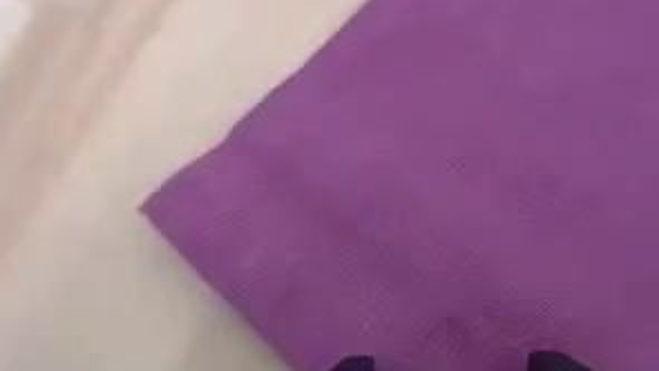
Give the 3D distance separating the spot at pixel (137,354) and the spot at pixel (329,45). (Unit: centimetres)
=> 6.1 cm.
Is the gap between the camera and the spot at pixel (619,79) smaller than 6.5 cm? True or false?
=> False.
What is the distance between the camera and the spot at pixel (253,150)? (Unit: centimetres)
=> 12.2 cm.
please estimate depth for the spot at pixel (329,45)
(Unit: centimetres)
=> 12.8 cm.
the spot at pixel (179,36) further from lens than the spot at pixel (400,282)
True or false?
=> True.
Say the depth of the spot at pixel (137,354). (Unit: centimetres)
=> 11.7 cm.
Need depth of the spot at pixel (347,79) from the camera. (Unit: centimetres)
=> 12.3 cm.
